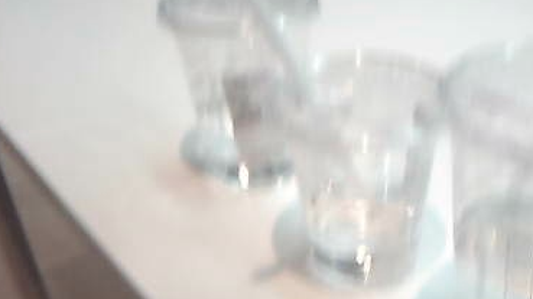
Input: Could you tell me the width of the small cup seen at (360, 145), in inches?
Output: It measures about 2.6 in.
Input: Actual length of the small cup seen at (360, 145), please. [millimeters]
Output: That's around 121 mm.
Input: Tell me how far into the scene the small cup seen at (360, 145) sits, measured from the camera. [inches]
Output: Its depth is about 11.3 in.
